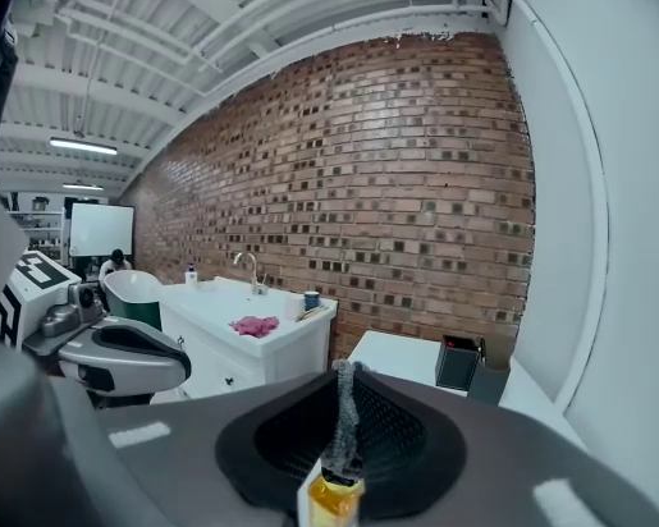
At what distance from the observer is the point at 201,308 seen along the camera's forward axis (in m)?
0.774

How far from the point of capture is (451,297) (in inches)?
27.12

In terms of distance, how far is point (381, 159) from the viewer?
31.90 inches

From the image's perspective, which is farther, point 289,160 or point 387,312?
point 289,160

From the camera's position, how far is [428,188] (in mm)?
725

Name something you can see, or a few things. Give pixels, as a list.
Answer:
- bottle [334,505]

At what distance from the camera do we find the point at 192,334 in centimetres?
74.6

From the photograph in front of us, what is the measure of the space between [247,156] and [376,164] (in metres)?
0.912

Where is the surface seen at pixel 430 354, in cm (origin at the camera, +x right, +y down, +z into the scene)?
(33.5, 30.5, 55.1)

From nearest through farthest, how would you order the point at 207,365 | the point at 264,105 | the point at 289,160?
the point at 207,365, the point at 289,160, the point at 264,105

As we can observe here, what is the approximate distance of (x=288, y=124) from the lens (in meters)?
1.053

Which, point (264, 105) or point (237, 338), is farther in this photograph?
point (264, 105)

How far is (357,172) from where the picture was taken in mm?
866

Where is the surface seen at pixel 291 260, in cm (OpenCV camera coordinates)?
(-21.0, -1.8, 105.0)

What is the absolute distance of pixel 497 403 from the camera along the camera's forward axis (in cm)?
28.2

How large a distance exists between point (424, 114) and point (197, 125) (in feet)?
7.206

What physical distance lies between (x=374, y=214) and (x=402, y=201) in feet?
0.443

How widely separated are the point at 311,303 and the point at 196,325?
0.509 metres
